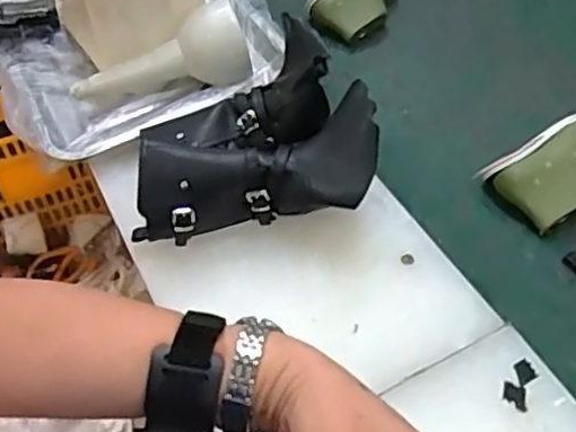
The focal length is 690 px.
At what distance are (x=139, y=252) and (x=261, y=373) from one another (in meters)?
0.324

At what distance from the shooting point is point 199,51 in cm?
73.4

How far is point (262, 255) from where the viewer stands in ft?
2.116

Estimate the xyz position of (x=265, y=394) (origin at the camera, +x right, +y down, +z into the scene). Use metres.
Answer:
(-0.011, 0.087, 0.343)

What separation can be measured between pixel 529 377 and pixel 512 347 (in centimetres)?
2.5

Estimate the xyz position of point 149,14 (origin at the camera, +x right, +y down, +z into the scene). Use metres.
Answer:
(-0.163, -0.238, 0.799)

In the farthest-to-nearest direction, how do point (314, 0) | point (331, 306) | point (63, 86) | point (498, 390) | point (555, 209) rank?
point (314, 0) → point (63, 86) → point (555, 209) → point (331, 306) → point (498, 390)

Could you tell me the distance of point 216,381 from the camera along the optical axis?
347 mm

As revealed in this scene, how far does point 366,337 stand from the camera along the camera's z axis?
57.9 centimetres

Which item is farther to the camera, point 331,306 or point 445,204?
point 445,204

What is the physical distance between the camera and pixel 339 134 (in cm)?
60.2

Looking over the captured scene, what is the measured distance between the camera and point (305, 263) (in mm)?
632

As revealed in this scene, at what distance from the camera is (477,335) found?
0.577 meters

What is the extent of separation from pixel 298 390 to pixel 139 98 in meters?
0.497

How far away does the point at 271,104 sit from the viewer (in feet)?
2.158

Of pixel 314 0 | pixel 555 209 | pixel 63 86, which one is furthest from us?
pixel 314 0

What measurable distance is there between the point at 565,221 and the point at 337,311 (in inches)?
10.39

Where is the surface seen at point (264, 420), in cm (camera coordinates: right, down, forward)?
(-1.2, 10.2, 35.3)

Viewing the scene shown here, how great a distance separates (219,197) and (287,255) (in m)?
0.085

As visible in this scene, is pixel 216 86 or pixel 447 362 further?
pixel 216 86

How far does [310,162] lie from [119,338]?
30.2 centimetres

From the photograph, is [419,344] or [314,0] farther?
[314,0]

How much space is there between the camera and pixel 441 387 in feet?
1.803
